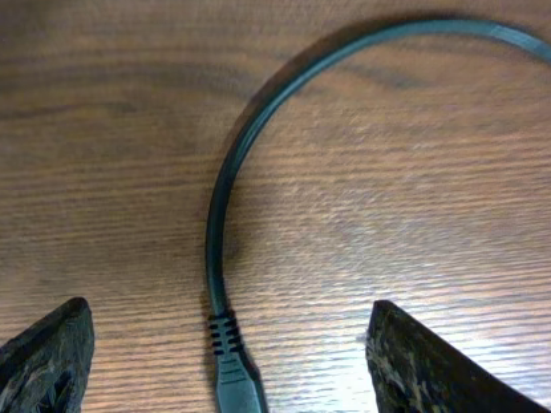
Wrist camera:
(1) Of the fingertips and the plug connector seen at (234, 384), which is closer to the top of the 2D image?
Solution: the fingertips
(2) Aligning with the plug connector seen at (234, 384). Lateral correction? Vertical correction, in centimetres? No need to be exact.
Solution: 0 cm to the right, 5 cm down
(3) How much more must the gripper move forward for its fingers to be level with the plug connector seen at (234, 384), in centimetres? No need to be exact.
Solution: 2 cm
